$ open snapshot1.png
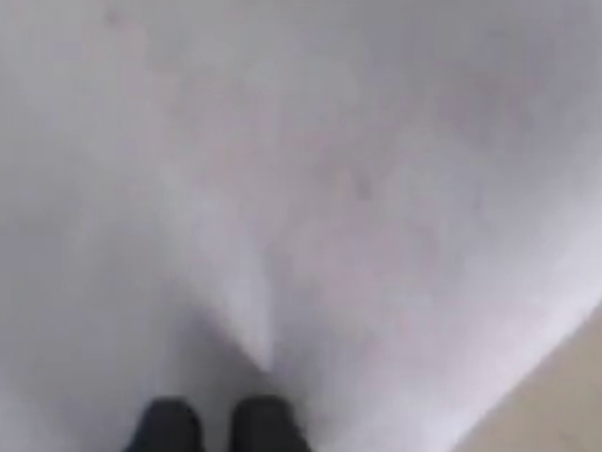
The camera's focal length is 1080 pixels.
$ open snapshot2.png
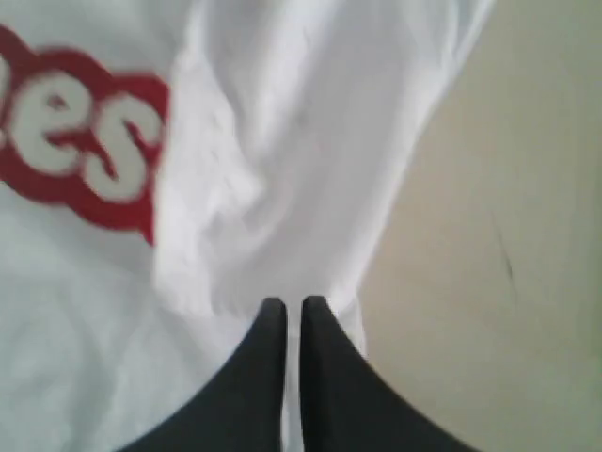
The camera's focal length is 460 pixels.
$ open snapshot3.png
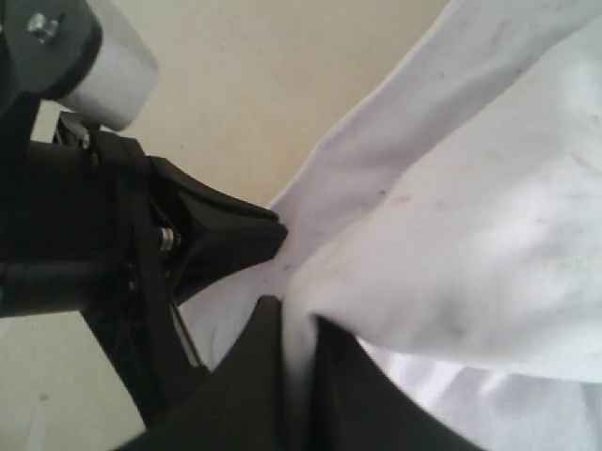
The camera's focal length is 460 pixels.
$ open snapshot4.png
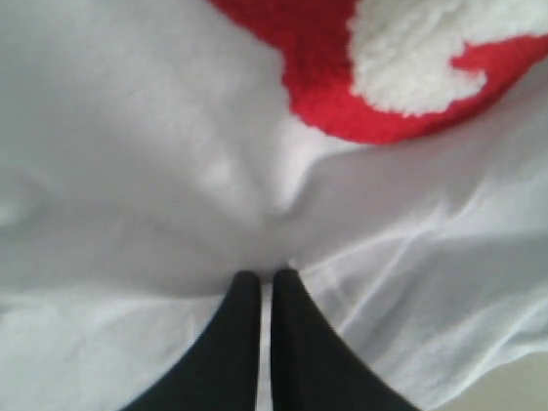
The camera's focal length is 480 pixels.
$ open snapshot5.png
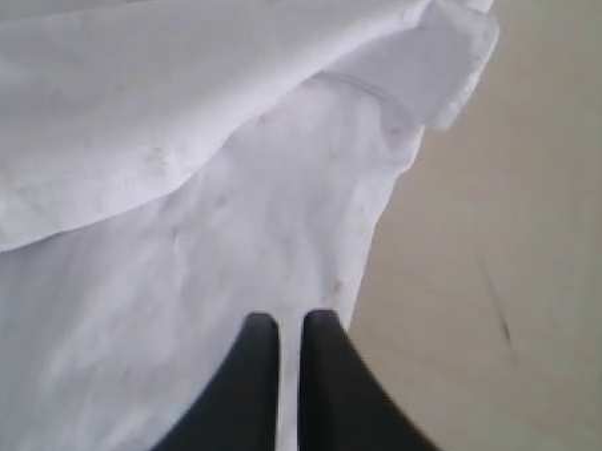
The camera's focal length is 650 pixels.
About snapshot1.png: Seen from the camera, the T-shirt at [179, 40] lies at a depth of 13.3 cm.
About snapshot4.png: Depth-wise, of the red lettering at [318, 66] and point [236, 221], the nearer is the red lettering at [318, 66].
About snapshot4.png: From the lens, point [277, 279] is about 11.1 cm away.
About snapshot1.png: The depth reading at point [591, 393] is 13.0 cm.
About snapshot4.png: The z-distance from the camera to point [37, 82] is 9.3 cm.
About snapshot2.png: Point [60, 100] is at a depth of 21.4 cm.
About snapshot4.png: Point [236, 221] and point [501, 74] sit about 6.4 cm from each other.
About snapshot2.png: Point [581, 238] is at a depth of 23.4 cm.
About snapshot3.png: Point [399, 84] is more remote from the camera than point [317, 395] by 16.1 cm.
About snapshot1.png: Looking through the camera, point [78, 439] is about 14.4 cm away.
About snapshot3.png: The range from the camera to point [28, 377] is 32.7 cm.
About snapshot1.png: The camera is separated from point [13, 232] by 14.1 cm.
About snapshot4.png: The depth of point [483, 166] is 11.0 cm.
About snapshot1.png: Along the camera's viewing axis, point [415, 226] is 13.0 cm out.
